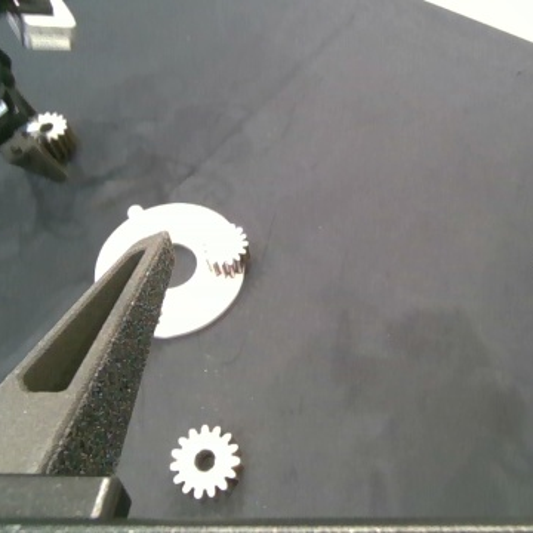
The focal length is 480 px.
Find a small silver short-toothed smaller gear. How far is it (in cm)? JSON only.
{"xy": [205, 465], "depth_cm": 36.7}
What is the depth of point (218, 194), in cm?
49.8
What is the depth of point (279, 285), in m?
0.450
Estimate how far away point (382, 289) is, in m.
0.452
